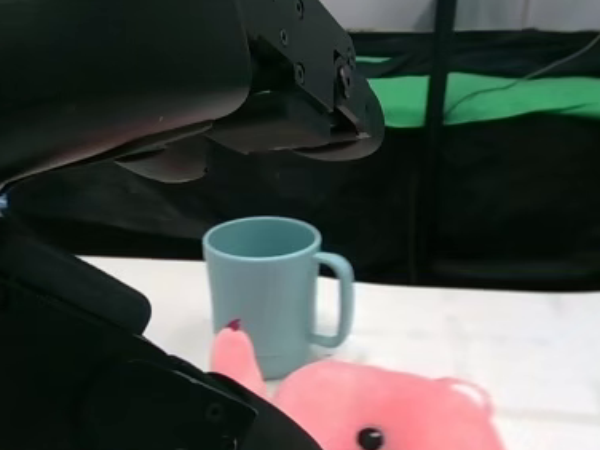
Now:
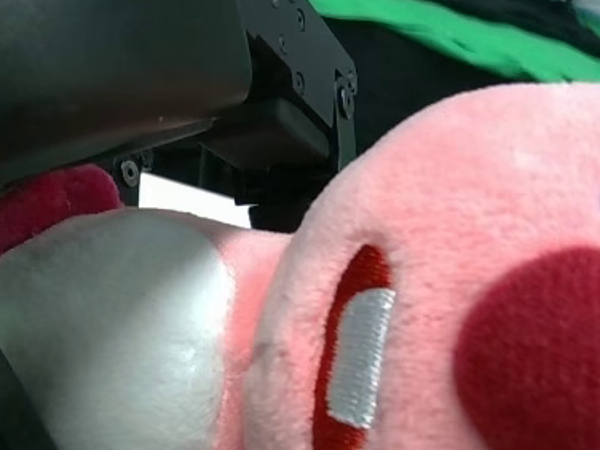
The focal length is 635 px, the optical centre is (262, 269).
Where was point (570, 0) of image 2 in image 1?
out of view
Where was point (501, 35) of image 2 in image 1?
out of view
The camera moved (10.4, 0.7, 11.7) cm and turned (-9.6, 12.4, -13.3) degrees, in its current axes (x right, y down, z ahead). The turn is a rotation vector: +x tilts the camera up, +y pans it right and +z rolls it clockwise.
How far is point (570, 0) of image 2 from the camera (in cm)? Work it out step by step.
Match in image 1: out of view, so can't triangulate
Depth ≈ 114.0 cm
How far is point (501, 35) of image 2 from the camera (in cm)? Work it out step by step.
Match in image 1: out of view, so can't triangulate
Depth ≈ 79.3 cm
